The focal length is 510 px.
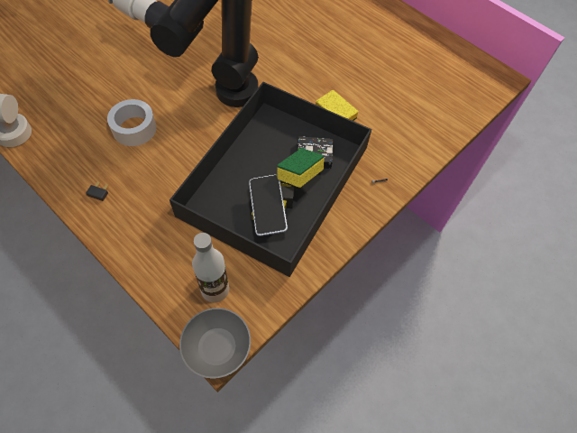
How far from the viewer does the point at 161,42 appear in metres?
1.13

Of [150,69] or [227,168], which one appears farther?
[150,69]

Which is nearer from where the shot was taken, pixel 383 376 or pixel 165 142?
pixel 165 142

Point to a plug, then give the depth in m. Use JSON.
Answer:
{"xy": [97, 191], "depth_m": 1.166}

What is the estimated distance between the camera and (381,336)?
195.3 cm

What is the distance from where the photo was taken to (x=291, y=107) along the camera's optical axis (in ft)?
4.22

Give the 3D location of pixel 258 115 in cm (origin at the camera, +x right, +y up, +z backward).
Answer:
(-7.8, 25.9, -130.6)

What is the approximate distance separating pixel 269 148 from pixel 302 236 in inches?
10.13

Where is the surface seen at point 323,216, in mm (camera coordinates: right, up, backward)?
(78, -1, -1134)

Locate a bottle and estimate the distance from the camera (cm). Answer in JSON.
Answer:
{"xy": [209, 270], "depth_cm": 92.9}

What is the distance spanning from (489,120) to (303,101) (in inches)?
19.56

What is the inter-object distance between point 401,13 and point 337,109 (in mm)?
459

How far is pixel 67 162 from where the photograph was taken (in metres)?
1.22

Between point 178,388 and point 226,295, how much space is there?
3.074ft

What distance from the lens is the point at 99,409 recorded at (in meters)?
1.79

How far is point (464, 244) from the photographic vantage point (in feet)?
7.09

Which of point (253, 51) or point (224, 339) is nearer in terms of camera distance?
point (224, 339)

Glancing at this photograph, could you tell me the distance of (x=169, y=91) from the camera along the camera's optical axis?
4.402 ft

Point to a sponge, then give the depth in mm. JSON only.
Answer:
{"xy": [300, 167], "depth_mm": 1106}

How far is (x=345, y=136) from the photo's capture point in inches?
49.95
